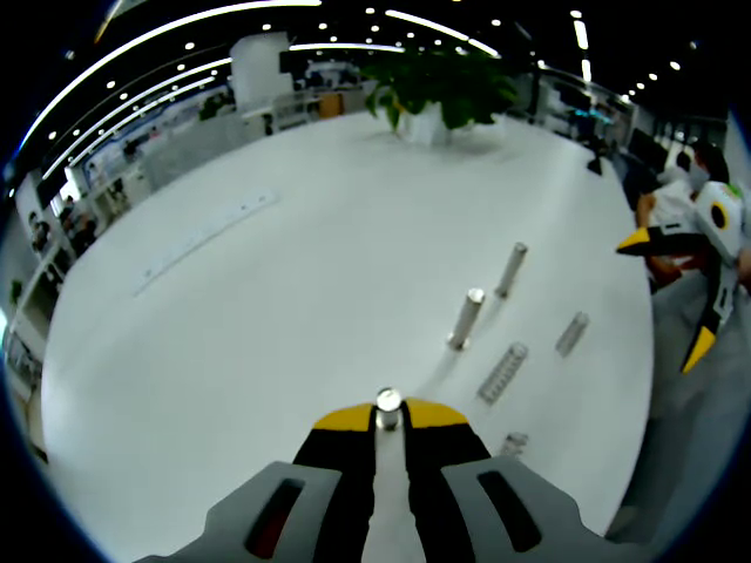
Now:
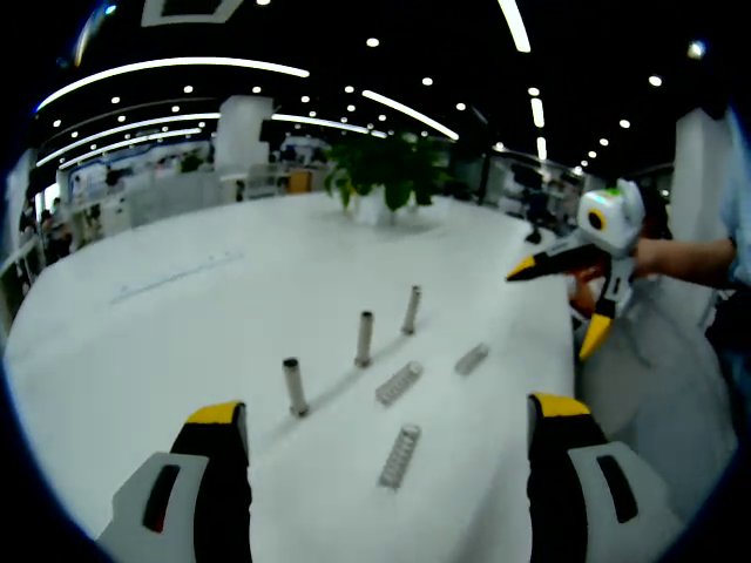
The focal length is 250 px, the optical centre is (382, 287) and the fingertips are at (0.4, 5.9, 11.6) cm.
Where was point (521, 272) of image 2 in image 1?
[633, 246]
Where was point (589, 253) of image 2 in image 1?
[697, 242]
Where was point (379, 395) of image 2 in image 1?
[483, 392]
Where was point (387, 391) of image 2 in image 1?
[493, 387]
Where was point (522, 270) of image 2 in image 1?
[635, 244]
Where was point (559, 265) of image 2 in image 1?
[669, 247]
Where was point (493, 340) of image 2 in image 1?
[590, 310]
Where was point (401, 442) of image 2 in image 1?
[508, 452]
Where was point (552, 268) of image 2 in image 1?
[663, 248]
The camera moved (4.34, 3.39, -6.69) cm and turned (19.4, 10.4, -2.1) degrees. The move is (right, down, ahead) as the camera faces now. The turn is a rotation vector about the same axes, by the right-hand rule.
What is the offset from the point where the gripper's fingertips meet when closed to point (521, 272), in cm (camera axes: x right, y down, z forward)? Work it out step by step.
In image 1: (633, 246)
Lens distortion: too large to triangulate
Estimated depth ~ 24.2 cm
Right of the camera ~ 15.1 cm
Down from the camera ~ -1.6 cm
Offset = (right, down, depth) - fingertips = (15.1, -1.6, 24.2) - (0.4, 5.9, 11.6) = (14.7, -7.5, 12.6) cm
Is that point where the fingertips would close? no
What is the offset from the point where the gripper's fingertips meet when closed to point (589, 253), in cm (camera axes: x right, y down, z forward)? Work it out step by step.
In image 1: (697, 242)
Lens distortion: too large to triangulate
Estimated depth ~ 20.2 cm
Right of the camera ~ 22.7 cm
Down from the camera ~ -3.6 cm
Offset = (right, down, depth) - fingertips = (22.7, -3.6, 20.2) - (0.4, 5.9, 11.6) = (22.3, -9.5, 8.6) cm
Is that point where the fingertips would close? no
